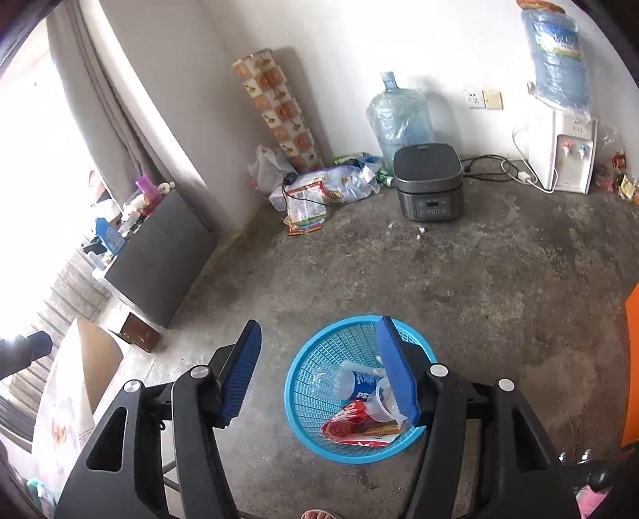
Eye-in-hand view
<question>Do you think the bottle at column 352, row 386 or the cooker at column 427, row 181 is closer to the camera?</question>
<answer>the bottle</answer>
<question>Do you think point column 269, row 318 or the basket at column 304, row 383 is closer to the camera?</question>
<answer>the basket at column 304, row 383</answer>
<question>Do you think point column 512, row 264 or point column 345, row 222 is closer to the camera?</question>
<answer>point column 512, row 264</answer>
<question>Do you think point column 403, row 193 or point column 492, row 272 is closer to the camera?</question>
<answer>point column 492, row 272</answer>
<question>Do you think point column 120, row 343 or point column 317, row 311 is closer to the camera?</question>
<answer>point column 317, row 311</answer>
